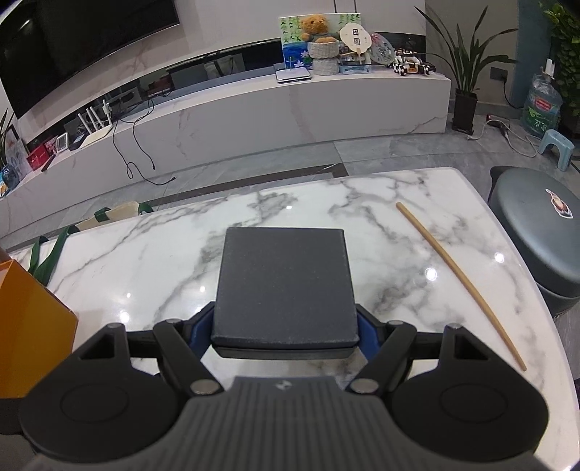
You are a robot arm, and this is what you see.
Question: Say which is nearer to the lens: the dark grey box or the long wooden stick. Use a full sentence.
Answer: Comparing the dark grey box and the long wooden stick, the smaller distance from the camera belongs to the dark grey box.

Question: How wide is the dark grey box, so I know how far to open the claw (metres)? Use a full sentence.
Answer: A gripper closing on the dark grey box needs an opening of about 0.063 m.

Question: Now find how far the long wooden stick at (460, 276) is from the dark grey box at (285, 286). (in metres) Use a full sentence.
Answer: The long wooden stick lies at a distance from the dark grey box of about 0.192 m.

